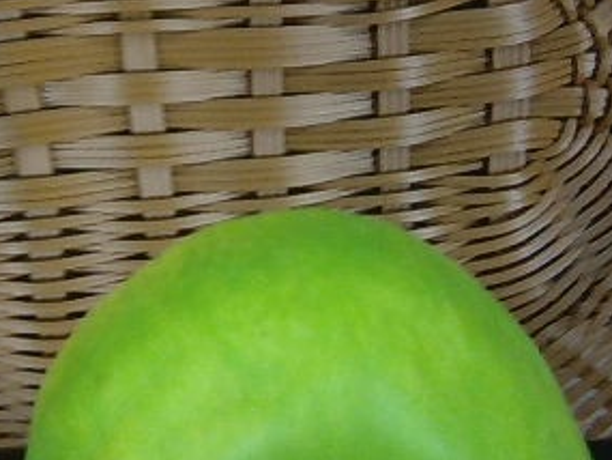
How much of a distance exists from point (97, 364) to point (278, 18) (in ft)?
0.458

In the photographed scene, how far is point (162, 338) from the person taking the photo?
13.8 centimetres

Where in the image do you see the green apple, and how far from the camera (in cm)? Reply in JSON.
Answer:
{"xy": [312, 443], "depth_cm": 12.9}

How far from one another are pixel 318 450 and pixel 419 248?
0.135ft

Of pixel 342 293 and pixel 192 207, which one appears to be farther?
pixel 192 207

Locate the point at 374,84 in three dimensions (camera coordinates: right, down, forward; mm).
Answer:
(19, -39, 269)

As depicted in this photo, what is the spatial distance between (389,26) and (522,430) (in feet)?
0.492

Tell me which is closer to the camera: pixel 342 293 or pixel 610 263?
pixel 342 293

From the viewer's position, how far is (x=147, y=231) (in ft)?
0.877

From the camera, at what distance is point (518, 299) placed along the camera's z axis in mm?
304

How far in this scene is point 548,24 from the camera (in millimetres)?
278

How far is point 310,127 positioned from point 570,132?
77 millimetres

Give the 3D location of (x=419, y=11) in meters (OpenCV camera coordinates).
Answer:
(0.030, -0.058, 0.265)

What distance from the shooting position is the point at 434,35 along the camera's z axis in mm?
270

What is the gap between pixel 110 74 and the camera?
252 mm

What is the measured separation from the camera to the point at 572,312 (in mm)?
308

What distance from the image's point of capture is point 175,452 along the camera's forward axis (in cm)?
12.9

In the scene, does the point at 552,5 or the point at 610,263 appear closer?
the point at 552,5
